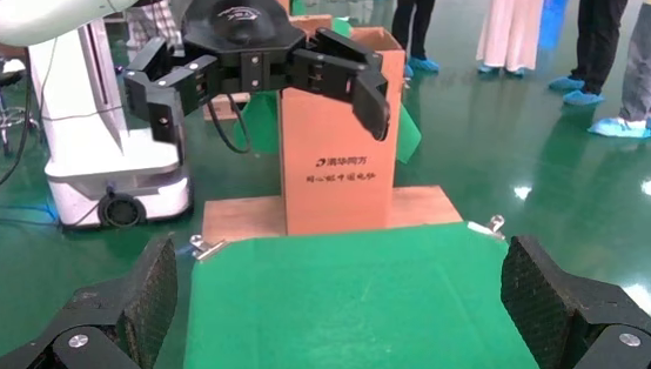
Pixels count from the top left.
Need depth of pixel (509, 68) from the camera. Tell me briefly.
In this image, the depth of pixel (509, 68) is roughly 409 cm.
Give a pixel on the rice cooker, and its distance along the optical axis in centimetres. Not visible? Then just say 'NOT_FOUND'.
NOT_FOUND
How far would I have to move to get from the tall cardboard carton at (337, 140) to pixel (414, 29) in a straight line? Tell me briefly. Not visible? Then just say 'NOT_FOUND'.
Taking depth into account, the tall cardboard carton at (337, 140) and pixel (414, 29) are 246 cm apart.
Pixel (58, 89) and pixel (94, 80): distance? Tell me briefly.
Pixel (58, 89) and pixel (94, 80) are 15 cm apart.
